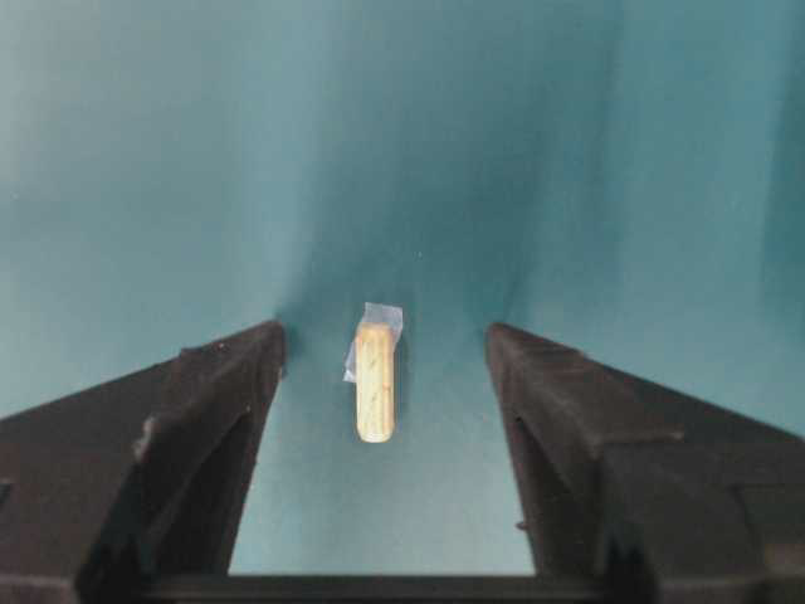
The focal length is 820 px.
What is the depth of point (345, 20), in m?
0.168
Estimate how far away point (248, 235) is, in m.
0.176
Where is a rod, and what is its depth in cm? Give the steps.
Location: (374, 381)
Edges: (373, 323), (375, 442)
Span in the image = sqrt((375 - 373)**2 + (442 - 323)**2) = 119 px
Actual span ~ 2.6 cm
Depth = focal length * actual span / span in the image = 820 * 2.6 / 119 = 17.9 cm
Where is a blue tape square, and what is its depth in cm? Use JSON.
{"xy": [381, 318], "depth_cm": 18.0}
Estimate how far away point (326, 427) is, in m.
0.185
